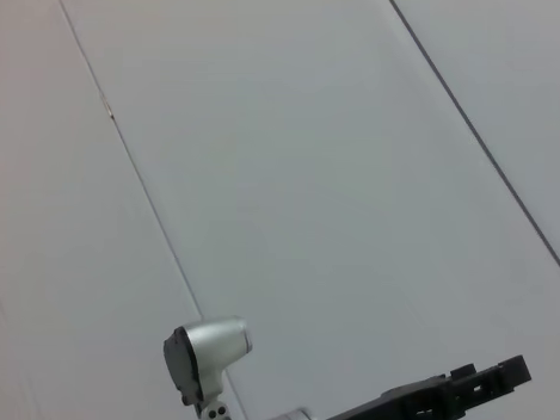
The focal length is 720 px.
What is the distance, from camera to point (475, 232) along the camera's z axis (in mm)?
607

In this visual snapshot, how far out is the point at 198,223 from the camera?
0.840 m

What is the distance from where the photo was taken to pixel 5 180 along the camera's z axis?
1.122m

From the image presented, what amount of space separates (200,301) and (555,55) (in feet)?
1.523

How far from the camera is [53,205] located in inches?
40.82

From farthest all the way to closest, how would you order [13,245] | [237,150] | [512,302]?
[13,245], [237,150], [512,302]

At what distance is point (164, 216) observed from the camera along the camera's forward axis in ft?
2.889

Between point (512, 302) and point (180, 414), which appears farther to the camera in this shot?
point (180, 414)

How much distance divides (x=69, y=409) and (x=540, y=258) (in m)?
0.686

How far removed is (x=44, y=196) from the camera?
1052 mm

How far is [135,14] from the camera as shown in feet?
3.067

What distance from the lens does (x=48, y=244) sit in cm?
104.0

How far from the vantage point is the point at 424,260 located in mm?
639

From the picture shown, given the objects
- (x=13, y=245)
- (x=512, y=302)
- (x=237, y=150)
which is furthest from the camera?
(x=13, y=245)

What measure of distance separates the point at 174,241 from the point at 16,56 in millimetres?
451

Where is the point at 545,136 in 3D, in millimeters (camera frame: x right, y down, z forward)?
(212, -59, 574)

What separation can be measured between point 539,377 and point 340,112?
30.9cm

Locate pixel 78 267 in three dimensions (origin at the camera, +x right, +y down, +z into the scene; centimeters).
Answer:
(-27.1, 7.9, 99.2)

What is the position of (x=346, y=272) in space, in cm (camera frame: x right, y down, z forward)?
(6.5, 6.1, 69.7)

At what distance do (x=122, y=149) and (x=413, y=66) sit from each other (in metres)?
0.428

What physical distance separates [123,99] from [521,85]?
531mm

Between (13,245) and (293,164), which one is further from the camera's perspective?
(13,245)
